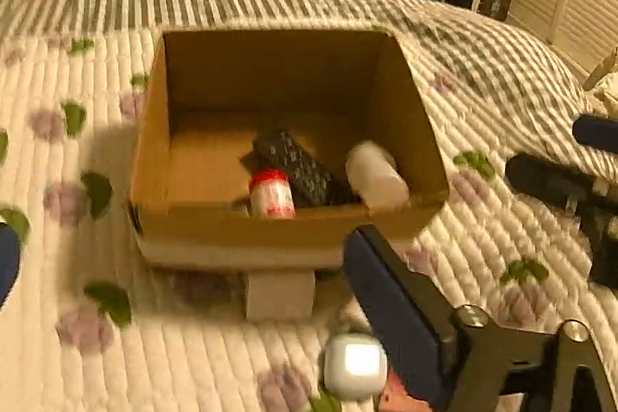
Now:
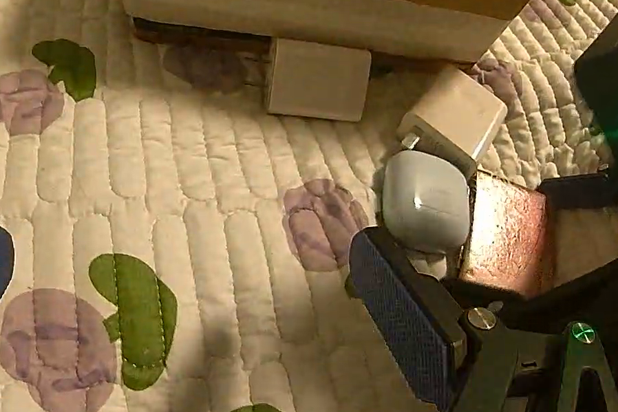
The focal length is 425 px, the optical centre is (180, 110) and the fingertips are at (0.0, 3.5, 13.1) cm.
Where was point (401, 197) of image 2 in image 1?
[335, 370]
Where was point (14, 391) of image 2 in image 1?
out of view
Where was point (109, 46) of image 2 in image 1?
[135, 282]
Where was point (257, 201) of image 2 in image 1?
[240, 383]
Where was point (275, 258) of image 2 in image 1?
out of view
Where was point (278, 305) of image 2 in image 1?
out of view
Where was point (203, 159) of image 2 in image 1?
[204, 360]
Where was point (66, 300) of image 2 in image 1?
out of view
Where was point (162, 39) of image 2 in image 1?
[170, 271]
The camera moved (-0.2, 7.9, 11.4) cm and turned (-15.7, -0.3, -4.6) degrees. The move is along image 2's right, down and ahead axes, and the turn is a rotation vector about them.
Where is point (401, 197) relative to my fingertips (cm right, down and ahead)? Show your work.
In image 1: (335, 370)
Lens distortion: too large to triangulate
Estimated depth: about 17.2 cm
Right of the camera: about 10.1 cm
Down from the camera: about 4.0 cm
From the fingertips = (right, down, depth) - fingertips = (10.1, 4.0, 17.2) - (0.0, 3.5, 13.1) = (10.1, 0.5, 4.1) cm
Would closing now pinch that exact spot? no
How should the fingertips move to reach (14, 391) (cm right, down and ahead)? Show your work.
In image 1: out of view, so can't triangulate
Estimated depth: about 11.5 cm
Right of the camera: about -5.7 cm
Down from the camera: about 9.7 cm
From the fingertips = (right, down, depth) - fingertips = (-5.7, 9.7, 11.5) - (0.0, 3.5, 13.1) = (-5.7, 6.2, -1.6) cm
Would closing now pinch that exact spot? no
